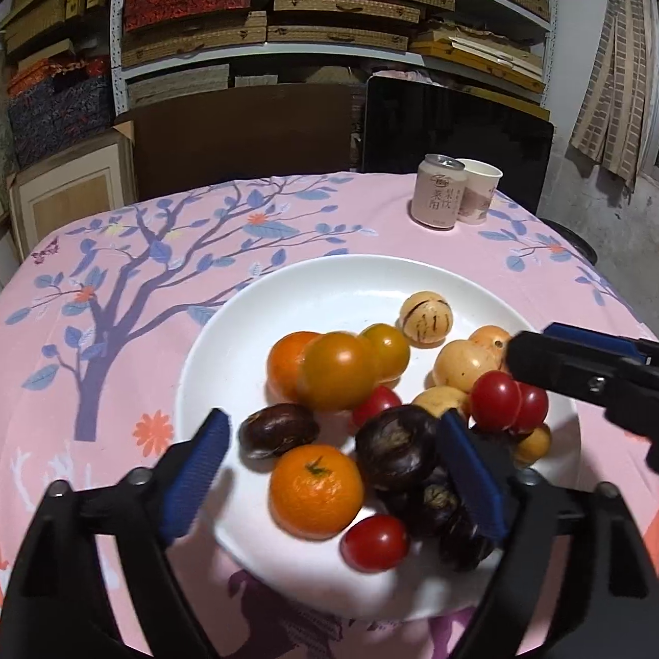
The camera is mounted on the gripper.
Which is horizontally closer to the image's left edge, the orange tomato @ x=339, y=367 or the paper cup? -> the orange tomato
A person stands in front of the camera, facing it. Which of their hands, left or right, is nearer to the paper cup? -> left
If you set aside whichever of the paper cup and the orange fruit @ x=316, y=487 is farther from the camera, is the paper cup what remains? -> no
If this photo were rotated 180 degrees, which would then sit nearer the bottom edge, the paper cup or the orange fruit @ x=316, y=487? -> the paper cup
If the camera may only move in a straight line, which of the orange tomato @ x=339, y=367 or the paper cup is the shorter trip to bump? -> the orange tomato
